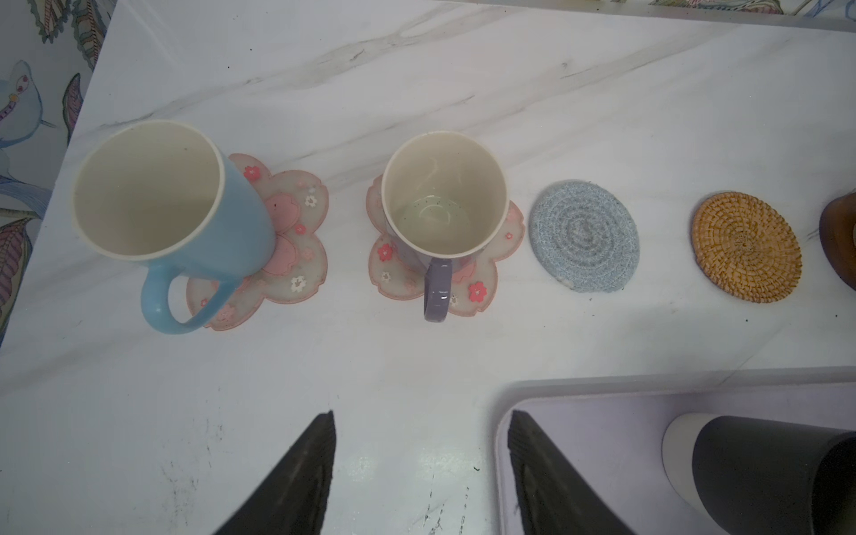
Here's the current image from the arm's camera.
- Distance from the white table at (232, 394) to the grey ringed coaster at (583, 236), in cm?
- 33.7 cm.
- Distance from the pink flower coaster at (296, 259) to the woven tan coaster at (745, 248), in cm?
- 43.5 cm.
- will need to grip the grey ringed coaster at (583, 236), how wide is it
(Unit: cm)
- 10.9 cm.
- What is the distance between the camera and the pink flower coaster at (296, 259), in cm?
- 27.2 cm.
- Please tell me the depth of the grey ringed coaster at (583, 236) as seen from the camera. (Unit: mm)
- 290 mm.
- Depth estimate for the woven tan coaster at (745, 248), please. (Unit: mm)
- 297 mm.
